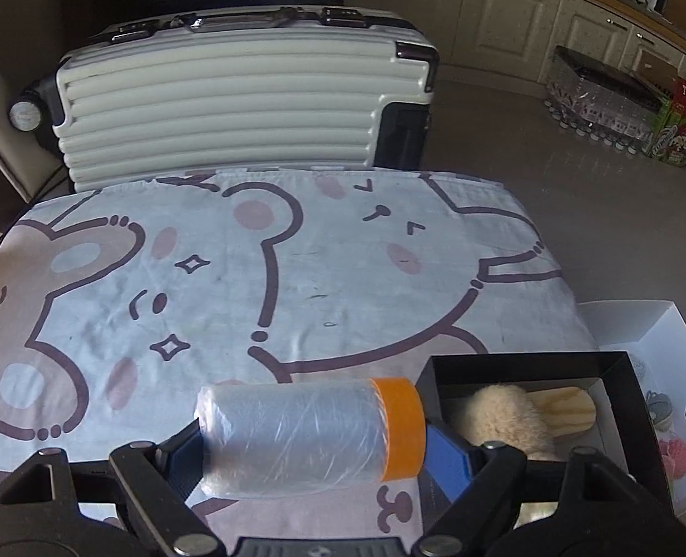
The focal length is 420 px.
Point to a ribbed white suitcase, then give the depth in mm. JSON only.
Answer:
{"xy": [230, 95], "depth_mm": 443}

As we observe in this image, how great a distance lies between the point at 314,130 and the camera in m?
0.500

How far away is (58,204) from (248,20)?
347mm

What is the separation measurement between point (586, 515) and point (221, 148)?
0.523 meters

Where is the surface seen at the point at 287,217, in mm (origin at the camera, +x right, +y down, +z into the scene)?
(-63, -70, 471)

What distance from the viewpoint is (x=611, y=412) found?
0.317m

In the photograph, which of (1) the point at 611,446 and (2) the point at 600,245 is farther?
(2) the point at 600,245

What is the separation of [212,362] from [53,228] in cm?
31.0

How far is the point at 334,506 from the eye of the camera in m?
0.271

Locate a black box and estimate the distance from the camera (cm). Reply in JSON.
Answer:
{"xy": [530, 366], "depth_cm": 30.7}

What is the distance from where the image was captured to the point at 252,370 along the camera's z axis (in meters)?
0.341

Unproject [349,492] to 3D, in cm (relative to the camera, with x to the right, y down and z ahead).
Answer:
(0.6, 15.8, 27.9)

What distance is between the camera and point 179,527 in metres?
0.060

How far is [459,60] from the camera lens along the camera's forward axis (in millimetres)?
1231

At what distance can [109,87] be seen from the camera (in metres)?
0.396

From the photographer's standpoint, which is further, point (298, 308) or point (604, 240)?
point (604, 240)

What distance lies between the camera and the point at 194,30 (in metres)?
0.415

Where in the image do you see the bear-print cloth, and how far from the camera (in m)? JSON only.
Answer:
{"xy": [263, 266], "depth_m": 0.420}

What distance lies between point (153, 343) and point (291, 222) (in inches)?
8.07

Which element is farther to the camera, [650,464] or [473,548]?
[650,464]

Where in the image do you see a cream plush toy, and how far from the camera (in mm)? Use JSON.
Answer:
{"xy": [504, 415], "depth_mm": 252}
